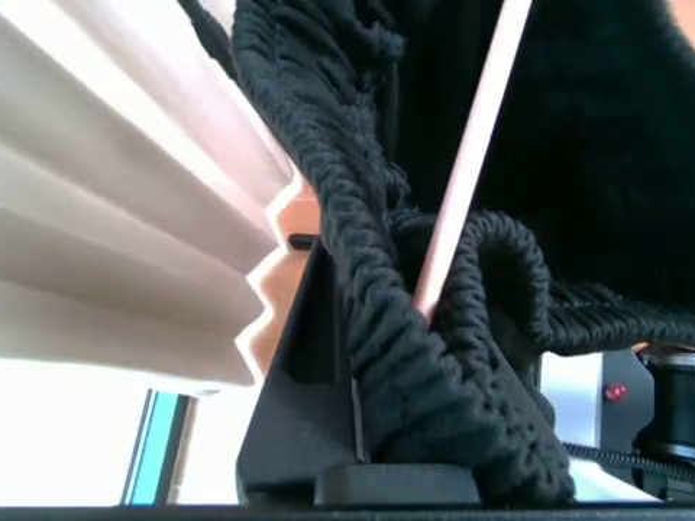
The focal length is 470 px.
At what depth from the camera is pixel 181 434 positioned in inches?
48.55

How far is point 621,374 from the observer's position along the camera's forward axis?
0.817m

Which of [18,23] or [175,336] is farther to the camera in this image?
[175,336]

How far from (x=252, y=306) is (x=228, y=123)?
436mm

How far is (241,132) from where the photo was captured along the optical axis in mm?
1093

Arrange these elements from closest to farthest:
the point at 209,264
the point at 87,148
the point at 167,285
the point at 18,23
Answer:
1. the point at 18,23
2. the point at 87,148
3. the point at 167,285
4. the point at 209,264

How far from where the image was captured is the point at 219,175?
1.074 meters

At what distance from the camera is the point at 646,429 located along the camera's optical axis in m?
0.780

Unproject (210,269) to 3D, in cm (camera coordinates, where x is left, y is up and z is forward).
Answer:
(30.4, -2.0, 103.9)

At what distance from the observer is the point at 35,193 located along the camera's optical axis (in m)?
0.617

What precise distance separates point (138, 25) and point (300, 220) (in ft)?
2.148

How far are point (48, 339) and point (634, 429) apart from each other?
91.0 centimetres

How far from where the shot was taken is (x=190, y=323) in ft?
3.284

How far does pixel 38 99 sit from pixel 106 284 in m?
0.290

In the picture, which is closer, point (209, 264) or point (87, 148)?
point (87, 148)

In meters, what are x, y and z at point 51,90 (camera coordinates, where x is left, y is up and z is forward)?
(0.398, 0.229, 0.621)

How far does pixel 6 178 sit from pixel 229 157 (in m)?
0.576

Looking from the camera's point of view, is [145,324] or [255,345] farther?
[255,345]

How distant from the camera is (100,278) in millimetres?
733

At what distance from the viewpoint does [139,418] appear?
121.6 centimetres

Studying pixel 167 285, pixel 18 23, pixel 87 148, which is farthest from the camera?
pixel 167 285

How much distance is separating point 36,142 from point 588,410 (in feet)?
3.113

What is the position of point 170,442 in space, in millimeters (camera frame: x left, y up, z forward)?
(453, -463, 1187)
